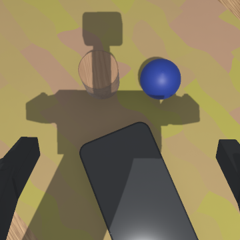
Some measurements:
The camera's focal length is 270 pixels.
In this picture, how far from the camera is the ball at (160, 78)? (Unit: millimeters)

Looks like 256 millimeters.

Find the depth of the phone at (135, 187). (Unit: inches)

I'd say 10.7 inches.

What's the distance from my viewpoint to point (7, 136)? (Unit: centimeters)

Roughly 29.1 centimeters.

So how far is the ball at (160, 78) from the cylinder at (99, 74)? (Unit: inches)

~2.2 inches

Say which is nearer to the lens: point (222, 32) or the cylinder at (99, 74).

The cylinder at (99, 74).

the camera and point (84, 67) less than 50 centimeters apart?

yes

